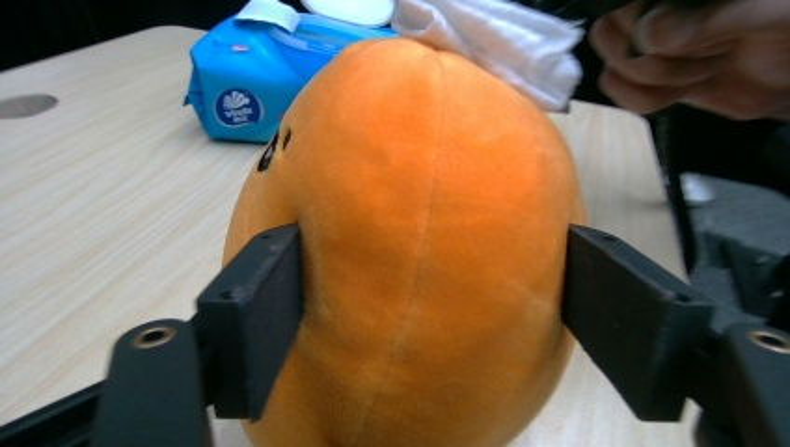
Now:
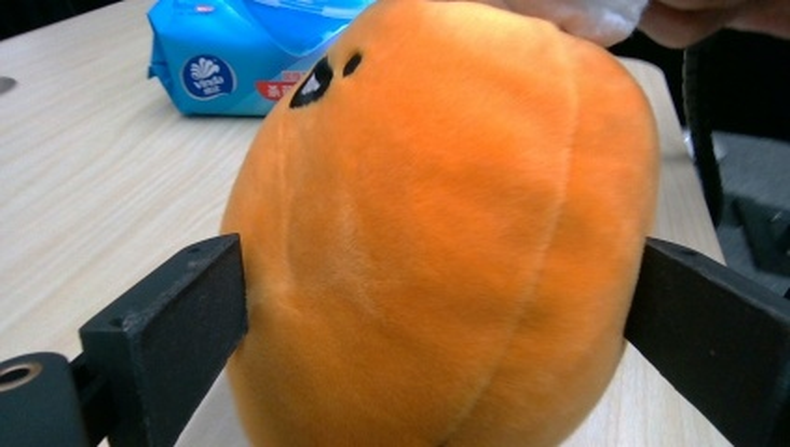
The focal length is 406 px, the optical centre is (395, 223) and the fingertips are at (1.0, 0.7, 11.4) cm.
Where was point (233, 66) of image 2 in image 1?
[262, 99]
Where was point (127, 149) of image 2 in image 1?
[161, 168]
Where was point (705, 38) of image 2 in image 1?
[661, 109]
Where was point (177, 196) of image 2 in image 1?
[206, 213]
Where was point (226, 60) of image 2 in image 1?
[256, 94]
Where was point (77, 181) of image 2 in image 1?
[115, 195]
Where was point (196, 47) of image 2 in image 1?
[230, 81]
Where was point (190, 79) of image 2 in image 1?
[222, 108]
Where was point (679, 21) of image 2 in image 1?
[639, 93]
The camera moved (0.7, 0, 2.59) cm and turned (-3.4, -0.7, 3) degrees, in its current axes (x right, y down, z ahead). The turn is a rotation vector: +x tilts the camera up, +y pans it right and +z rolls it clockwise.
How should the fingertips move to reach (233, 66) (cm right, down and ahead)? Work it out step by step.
In image 1: (262, 99)
Lens distortion: small
Without the rotation = (262, 99) rotated by (3.4, 0.7, -3) degrees = (258, 80)
Disparity in x = 258 − 233 = 25 px
Pixels from centre = 258 − 395 = -137 px
Depth = (focal length × move right − pixels from centre × move ahead) / disparity = (406 × 0.7 − (-137) × 2.59) / 25 = (284.2 − (-354.83)) / 25 = 639.03 / 25 = 25.6 cm
Right of the camera = (x − centre x) × depth / focal length = (233 − 395) × 25.6 / 406 = -10.2 cm
Down from the camera = (y − centre y) × depth / focal length = (66 − 223) × 25.6 / 406 = -9.9 cm
Offset = (right, down, depth) − fingertips = (-10.2, -9.9, 25.6) − (1.0, 0.7, 11.4) = (-11.2, -10.6, 14.2) cm
If I closed now, would that point be between the fingertips? no
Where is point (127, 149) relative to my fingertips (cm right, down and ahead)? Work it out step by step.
In image 1: (161, 168)
Lens distortion: small
Without the rotation = (161, 168) rotated by (3.4, 0.7, -3) degrees = (162, 156)
Disparity in x = 162 − 127 = 35 px
Pixels from centre = 162 − 395 = -233 px
Depth = (focal length × move right − pixels from centre × move ahead) / disparity = (406 × 0.7 − (-233) × 2.59) / 35 = (284.2 − (-603.47)) / 35 = 887.67 / 35 = 25.4 cm
Right of the camera ≈ -17.0 cm
Down from the camera ≈ -4.7 cm
Offset = (right, down, depth) − fingertips = (-17.0, -4.7, 25.4) − (1.0, 0.7, 11.4) = (-18.0, -5.4, 14.0) cm
If I closed now, would that point be between the fingertips? no
